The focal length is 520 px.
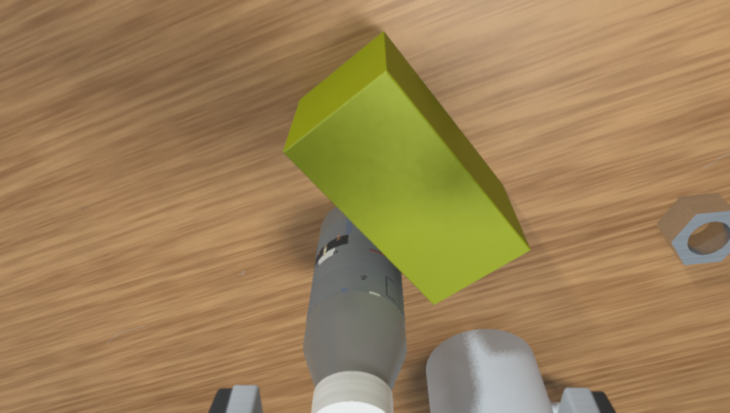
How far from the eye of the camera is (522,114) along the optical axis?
250 millimetres

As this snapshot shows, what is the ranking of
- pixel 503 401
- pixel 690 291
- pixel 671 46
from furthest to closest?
1. pixel 690 291
2. pixel 503 401
3. pixel 671 46

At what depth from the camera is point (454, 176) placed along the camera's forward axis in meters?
0.203

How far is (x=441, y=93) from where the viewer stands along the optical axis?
245 mm

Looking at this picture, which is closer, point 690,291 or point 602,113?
point 602,113

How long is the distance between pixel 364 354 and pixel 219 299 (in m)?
0.148

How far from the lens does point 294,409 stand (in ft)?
1.208

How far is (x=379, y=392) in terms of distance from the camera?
0.608 feet

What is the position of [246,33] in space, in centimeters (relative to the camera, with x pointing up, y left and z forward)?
(7.6, 5.2, 23.1)

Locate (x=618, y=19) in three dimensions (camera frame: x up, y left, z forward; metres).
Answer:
(0.081, -0.109, 0.226)

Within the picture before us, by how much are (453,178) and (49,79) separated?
192 mm

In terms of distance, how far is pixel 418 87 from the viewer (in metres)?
0.220

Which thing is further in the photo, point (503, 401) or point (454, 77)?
point (503, 401)

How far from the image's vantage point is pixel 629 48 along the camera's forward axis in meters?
0.233

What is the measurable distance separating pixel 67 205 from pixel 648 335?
349mm

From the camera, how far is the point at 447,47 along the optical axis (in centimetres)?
23.3

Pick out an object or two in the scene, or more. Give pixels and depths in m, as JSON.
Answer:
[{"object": "bottle", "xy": [353, 322], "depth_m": 0.203}, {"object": "nut", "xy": [690, 218], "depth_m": 0.260}, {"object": "block", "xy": [405, 172], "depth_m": 0.202}]

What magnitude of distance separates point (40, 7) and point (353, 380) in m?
0.205
